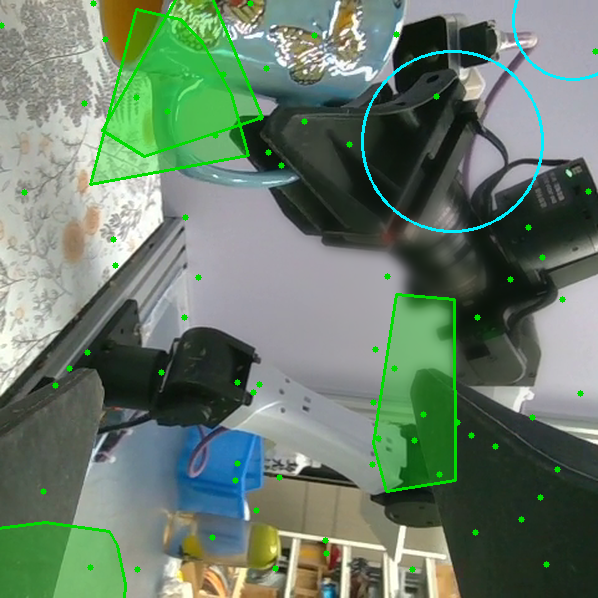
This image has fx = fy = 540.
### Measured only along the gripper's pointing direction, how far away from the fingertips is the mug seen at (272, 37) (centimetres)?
13.1

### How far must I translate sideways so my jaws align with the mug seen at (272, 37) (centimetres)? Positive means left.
-0.4

